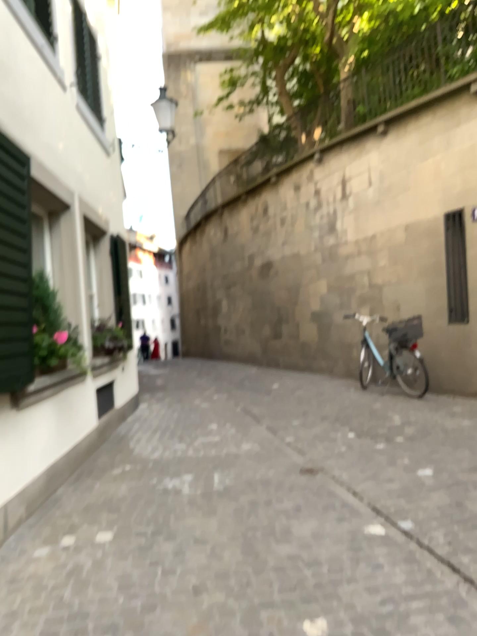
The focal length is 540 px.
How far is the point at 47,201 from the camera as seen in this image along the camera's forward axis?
4.62m

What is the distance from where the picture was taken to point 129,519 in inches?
126

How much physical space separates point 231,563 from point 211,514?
2.05 ft

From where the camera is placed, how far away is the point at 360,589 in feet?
7.91

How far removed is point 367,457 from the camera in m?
4.10

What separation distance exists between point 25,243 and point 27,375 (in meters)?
0.78

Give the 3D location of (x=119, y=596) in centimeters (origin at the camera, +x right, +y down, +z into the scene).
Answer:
(-52, 126, 238)

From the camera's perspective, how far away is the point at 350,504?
3428mm

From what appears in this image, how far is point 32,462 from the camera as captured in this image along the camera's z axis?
3.47 m

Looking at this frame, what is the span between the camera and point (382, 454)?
3984 millimetres

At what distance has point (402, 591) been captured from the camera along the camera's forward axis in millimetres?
2393

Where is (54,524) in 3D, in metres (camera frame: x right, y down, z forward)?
(-1.08, 1.26, 3.19)

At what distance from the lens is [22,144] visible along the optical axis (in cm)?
340

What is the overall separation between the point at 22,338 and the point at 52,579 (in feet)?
4.30

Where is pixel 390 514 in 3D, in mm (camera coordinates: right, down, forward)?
(911, 1213, 3211)

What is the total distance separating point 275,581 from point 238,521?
685mm
